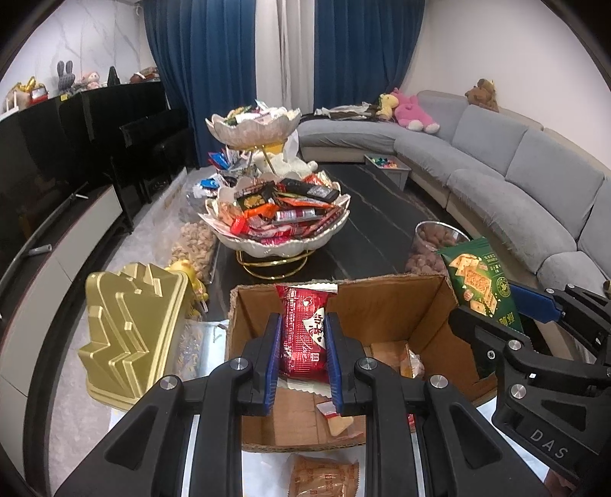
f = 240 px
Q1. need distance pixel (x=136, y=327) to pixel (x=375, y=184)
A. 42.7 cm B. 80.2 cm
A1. B

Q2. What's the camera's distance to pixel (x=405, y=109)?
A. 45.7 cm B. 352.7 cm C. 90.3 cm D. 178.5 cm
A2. D

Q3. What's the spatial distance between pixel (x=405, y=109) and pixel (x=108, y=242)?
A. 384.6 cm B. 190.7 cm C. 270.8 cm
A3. C

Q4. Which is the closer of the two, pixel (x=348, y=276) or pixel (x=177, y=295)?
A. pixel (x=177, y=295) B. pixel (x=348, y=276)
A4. A

